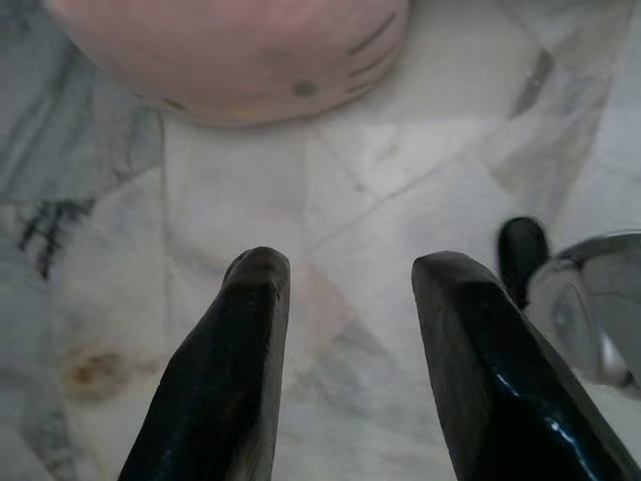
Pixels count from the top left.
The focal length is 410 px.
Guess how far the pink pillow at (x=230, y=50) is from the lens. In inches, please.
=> 16.5 inches
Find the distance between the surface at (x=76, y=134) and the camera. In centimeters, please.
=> 79.0 centimeters
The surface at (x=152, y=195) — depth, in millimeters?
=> 721 millimeters
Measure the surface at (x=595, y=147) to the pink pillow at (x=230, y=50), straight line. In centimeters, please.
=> 49.8 centimeters
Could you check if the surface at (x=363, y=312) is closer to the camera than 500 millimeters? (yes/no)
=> no
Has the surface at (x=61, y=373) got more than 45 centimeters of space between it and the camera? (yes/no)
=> yes
